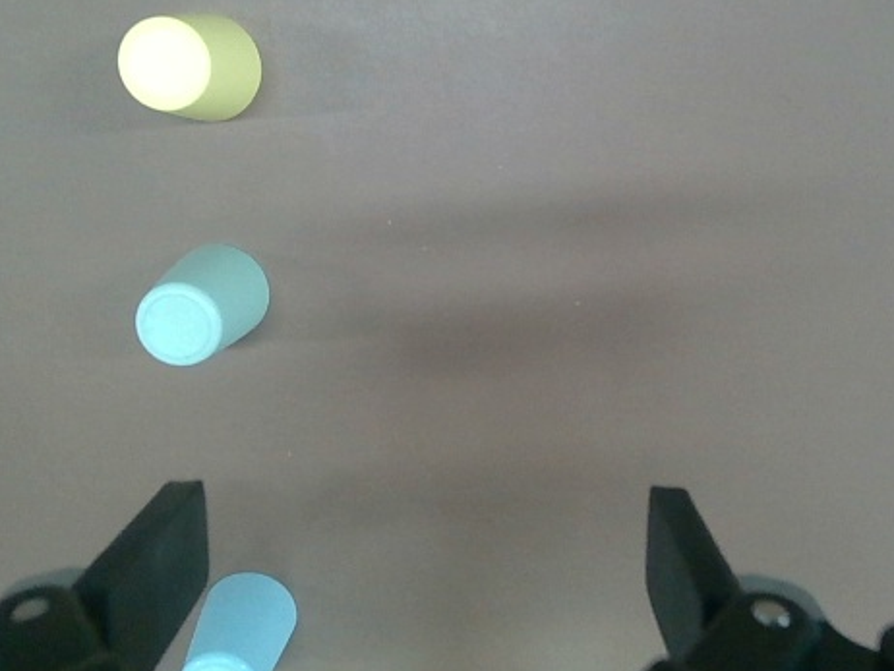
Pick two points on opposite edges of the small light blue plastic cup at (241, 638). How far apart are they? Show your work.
Real size: about 7.1 cm
Edge pixels: (196, 623), (284, 653)
Size in pixels = sqrt((284 - 196)^2 + (653 - 623)^2) = 93 px
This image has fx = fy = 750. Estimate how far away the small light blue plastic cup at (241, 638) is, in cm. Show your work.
Distance = focal length * real size / size in pixels = 750 * 7.1 / 93 = 57.3 cm
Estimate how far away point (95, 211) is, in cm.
55.2
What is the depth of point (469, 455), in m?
0.592
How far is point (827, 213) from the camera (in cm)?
56.1
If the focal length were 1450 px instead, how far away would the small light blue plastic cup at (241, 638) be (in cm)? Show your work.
Distance = focal length * real size / size in pixels = 1450 * 7.1 / 93 = 110.7 cm
